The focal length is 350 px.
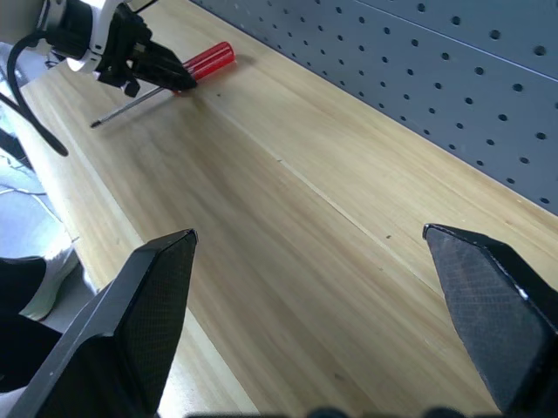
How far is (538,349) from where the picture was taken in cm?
6.1

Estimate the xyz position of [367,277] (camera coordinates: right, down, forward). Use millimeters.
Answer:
(68, 50, 256)

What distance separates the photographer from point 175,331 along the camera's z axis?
0.09 metres

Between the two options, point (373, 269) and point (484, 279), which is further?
point (373, 269)

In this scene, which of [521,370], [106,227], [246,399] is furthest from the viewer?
[106,227]

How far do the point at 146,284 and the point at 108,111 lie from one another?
42.0 centimetres

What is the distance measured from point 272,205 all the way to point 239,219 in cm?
3.2

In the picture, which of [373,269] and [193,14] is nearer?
[373,269]

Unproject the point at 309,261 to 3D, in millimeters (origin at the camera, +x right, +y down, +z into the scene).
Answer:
(27, 40, 270)

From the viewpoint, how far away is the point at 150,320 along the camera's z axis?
7.1cm

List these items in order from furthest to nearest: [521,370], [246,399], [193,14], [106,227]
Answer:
[193,14] → [106,227] → [246,399] → [521,370]

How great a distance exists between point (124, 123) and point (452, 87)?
0.35 m

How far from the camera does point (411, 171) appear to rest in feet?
0.97

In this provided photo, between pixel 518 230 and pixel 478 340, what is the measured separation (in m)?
0.22

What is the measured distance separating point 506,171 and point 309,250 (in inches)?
6.51

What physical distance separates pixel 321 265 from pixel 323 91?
7.77 inches

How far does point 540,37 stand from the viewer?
0.613 ft

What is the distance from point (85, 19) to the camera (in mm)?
286

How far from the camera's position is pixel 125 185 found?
0.35 metres

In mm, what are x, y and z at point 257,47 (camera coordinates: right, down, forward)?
(-23, -203, 424)

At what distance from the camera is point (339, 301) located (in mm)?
251

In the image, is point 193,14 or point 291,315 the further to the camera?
point 193,14

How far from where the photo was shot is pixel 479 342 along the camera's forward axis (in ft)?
0.25
